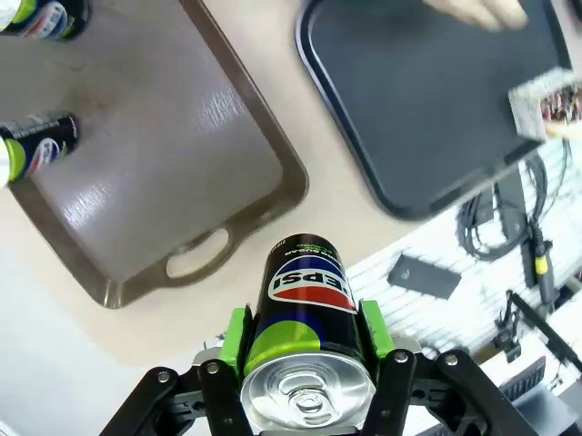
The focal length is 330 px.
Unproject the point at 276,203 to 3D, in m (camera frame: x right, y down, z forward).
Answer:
(-0.021, -0.032, 0.325)

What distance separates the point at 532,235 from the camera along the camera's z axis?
0.579 metres

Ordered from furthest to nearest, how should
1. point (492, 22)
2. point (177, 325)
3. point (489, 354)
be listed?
point (489, 354) → point (177, 325) → point (492, 22)

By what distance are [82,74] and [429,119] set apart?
0.362 meters

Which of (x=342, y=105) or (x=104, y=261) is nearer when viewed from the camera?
(x=342, y=105)

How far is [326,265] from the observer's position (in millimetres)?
155

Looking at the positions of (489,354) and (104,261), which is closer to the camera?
(104,261)

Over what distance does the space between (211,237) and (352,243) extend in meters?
0.159

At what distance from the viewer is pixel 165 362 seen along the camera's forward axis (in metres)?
0.426

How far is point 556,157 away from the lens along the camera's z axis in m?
0.524

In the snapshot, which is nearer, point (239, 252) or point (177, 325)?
point (239, 252)

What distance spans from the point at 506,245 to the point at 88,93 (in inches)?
29.27

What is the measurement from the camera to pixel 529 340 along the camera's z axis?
2.297 ft

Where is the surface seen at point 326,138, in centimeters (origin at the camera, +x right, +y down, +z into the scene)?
(2.9, -9.6, 31.7)

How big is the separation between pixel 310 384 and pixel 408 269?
513 millimetres

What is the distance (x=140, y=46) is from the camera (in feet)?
0.814

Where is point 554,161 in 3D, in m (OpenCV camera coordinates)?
(0.537, -0.154, 0.527)

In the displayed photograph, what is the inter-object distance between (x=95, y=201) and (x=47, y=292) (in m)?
0.173

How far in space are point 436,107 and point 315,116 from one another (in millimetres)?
134

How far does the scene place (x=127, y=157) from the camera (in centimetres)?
29.4

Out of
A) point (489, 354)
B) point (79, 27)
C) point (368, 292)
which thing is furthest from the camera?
point (489, 354)

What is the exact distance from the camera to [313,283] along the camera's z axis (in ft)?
0.446

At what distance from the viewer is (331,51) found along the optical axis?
27.6 cm
